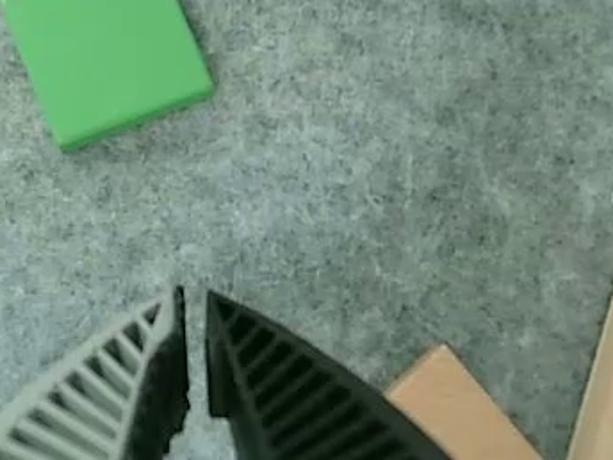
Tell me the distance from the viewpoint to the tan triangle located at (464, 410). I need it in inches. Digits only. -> 6.7
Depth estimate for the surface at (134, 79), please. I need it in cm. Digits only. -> 16.9
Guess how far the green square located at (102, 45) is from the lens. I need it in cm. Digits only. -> 16.9
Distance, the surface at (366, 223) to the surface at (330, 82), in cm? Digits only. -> 3.3
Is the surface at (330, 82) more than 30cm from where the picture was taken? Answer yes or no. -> no
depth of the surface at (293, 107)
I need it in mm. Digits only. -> 179
